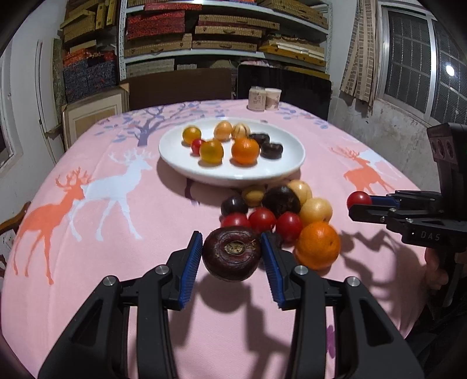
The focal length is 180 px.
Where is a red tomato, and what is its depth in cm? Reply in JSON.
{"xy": [289, 225], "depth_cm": 17.6}
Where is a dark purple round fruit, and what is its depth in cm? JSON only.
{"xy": [231, 249], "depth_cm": 11.4}
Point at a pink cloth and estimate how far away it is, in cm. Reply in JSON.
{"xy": [232, 332], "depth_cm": 11.1}
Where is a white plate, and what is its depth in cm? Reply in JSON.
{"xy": [177, 155], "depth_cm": 29.7}
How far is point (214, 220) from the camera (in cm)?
20.8
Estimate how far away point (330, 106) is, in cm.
155.6
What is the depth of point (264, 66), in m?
1.166
